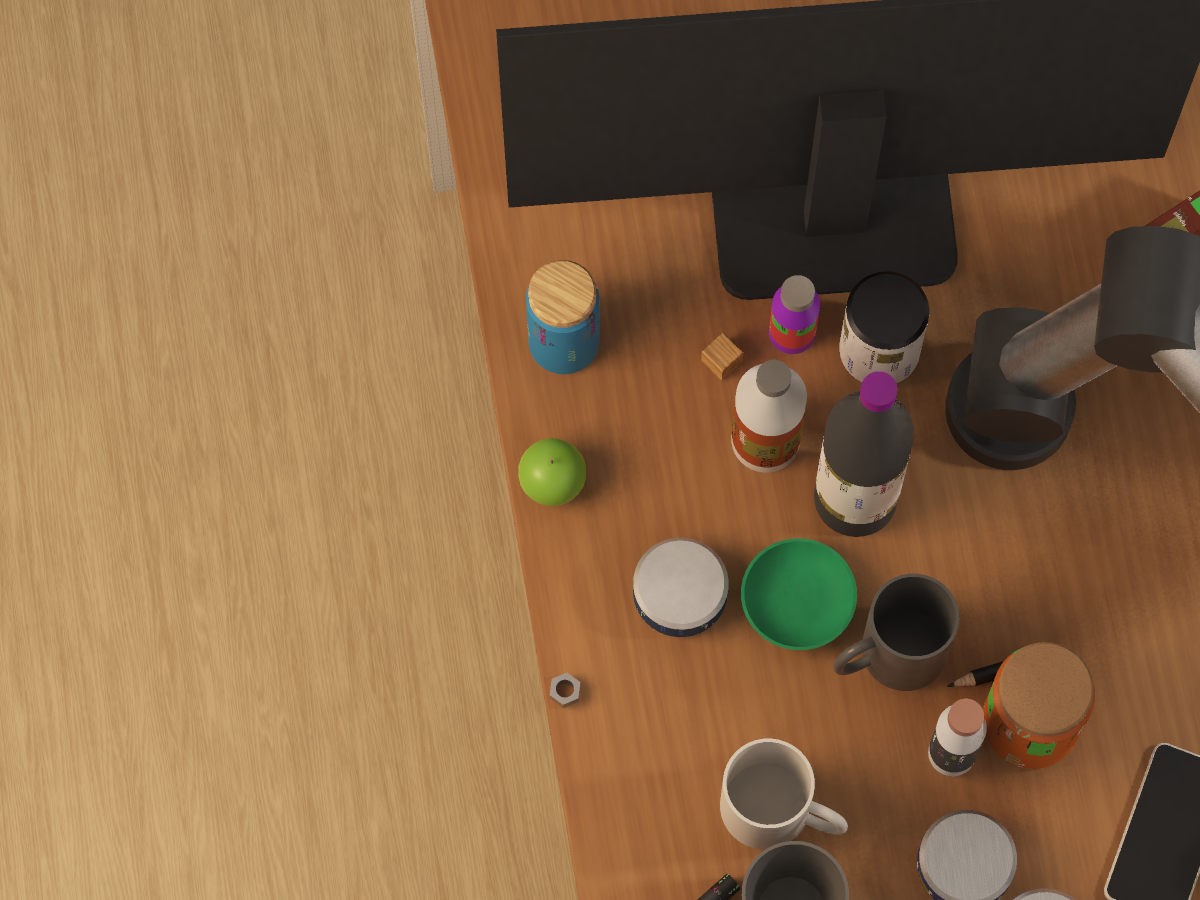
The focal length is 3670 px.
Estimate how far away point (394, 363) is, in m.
4.080
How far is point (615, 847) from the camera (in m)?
3.217
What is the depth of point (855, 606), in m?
3.261
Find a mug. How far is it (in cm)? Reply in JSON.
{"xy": [905, 634], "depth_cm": 327.2}
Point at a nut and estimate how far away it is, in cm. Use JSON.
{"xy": [565, 680], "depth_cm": 325.3}
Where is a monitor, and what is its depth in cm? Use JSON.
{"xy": [837, 118], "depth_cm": 312.8}
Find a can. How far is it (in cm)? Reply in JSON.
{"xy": [680, 587], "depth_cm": 325.4}
